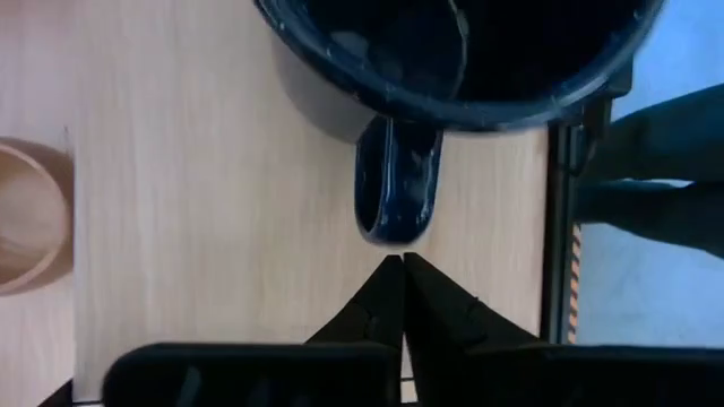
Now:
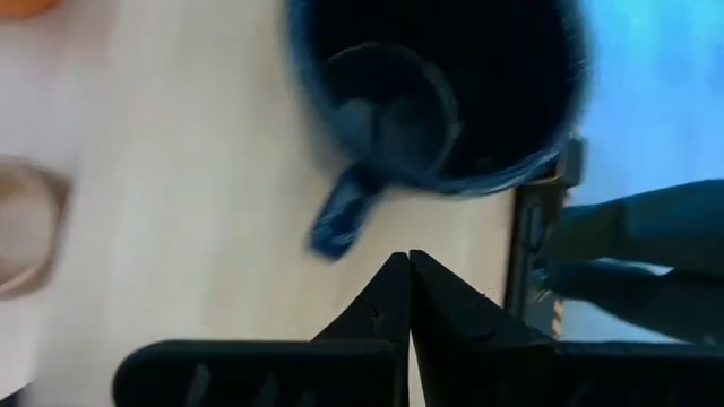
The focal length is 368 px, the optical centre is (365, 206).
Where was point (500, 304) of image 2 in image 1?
[543, 235]
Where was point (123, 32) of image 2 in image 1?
out of view
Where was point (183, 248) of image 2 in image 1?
[204, 214]
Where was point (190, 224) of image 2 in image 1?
[207, 188]
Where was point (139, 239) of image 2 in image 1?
[156, 210]
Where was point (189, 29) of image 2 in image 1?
out of view
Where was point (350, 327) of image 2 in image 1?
on the gripper
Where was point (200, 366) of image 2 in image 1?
on the gripper
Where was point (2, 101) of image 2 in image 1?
out of view
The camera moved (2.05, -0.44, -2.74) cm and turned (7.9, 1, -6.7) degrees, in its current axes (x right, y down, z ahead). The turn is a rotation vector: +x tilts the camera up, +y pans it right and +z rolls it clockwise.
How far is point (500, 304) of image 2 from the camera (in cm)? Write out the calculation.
In image 1: (543, 235)
Lens distortion: small
Corrected for the turn = (543, 235) rotated by (-7.9, -1, 6.7) degrees = (532, 307)
Parallax in x = 532 - 500 = 32 px
Pixels from centre = 532 - 365 = 167 px
Depth = (focal length * move right - pixels from centre * move ahead) / parallax = (368 * 2.05 - 167 * (-2.74)) / 32 = (754.4 - (-457.58)) / 32 = 1211.98 / 32 = 37.9 cm
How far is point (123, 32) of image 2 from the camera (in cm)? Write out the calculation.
In image 1: out of view, so can't triangulate
Estimated depth ≈ 31.6 cm
